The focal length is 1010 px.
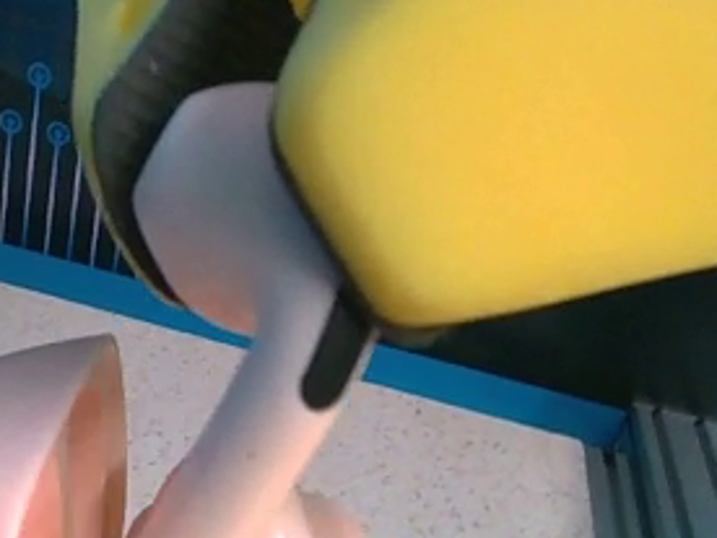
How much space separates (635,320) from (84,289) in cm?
38.2

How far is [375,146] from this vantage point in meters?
0.052

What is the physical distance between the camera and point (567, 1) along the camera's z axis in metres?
0.051

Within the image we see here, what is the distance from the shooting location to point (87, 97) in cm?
6.9

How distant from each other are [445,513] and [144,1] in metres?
0.528

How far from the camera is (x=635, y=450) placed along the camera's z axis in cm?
69.5

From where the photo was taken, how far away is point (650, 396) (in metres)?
0.732

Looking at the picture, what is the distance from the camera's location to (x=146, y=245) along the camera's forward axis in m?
0.062

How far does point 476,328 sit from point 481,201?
680mm

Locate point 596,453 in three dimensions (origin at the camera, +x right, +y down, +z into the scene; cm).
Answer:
(15.5, 12.2, 69.1)

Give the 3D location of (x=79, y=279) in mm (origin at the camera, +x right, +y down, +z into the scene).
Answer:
(-204, 7, 723)

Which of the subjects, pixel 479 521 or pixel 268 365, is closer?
pixel 268 365

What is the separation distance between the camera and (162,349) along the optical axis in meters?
0.653

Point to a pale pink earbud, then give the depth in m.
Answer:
(240, 458), 0.055 m

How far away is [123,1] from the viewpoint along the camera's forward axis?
0.075m

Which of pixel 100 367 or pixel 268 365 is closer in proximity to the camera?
pixel 268 365

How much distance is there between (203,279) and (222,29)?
1.9 cm
